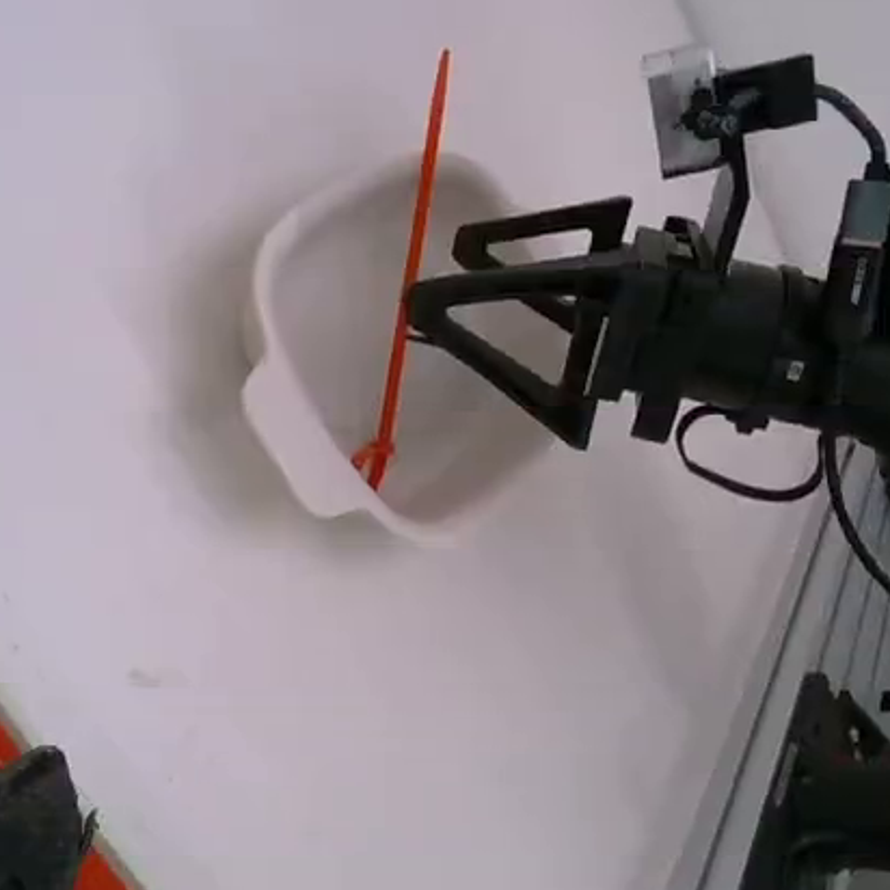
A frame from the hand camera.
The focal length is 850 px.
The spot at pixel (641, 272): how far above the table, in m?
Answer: Approx. 0.151 meters
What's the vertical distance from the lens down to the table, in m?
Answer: Approx. 0.268 meters
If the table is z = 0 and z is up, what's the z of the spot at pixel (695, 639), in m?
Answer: Approx. 0.000 meters
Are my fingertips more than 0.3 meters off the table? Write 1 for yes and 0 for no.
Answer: 0
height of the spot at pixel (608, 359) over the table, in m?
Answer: Approx. 0.132 meters
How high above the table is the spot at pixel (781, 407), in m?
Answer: Approx. 0.160 meters
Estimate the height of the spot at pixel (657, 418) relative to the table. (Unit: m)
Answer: Approx. 0.130 meters
